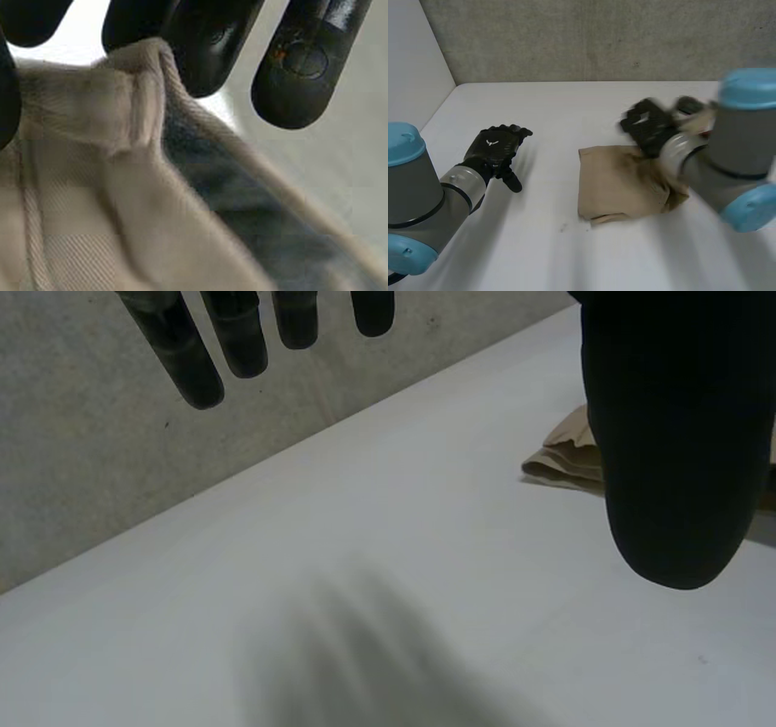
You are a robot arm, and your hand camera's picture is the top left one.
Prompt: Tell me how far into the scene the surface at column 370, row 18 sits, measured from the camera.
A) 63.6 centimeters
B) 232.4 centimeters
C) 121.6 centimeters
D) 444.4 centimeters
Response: A) 63.6 centimeters

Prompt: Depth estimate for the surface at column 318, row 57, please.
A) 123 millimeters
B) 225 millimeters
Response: A) 123 millimeters

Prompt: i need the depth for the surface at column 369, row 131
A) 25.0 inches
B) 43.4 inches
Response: A) 25.0 inches

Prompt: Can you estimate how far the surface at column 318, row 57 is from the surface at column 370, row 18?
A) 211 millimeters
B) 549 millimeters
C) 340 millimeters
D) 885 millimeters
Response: B) 549 millimeters

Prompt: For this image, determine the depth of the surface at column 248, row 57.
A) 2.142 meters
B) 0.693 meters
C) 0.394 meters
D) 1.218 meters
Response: B) 0.693 meters

